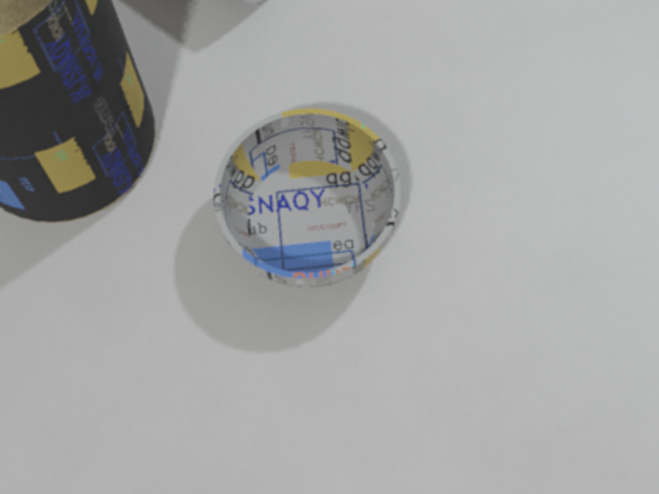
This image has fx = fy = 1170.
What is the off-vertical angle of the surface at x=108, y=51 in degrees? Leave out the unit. 0
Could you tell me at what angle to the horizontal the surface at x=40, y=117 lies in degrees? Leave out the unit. 90
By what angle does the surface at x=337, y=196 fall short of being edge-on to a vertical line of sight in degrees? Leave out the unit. 90
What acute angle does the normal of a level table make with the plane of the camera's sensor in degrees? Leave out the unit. 68
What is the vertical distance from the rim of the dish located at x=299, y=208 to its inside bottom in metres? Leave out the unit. 0.02
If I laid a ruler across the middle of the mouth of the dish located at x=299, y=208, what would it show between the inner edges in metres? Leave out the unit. 0.06
